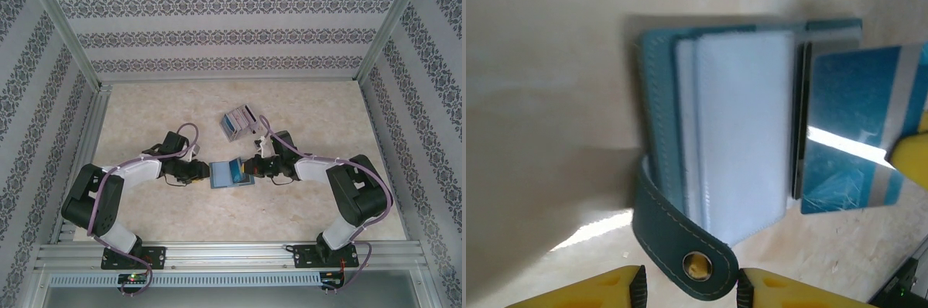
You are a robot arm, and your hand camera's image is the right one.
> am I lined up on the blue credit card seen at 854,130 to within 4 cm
no
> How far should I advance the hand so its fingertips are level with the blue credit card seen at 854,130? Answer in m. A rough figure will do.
0.07 m
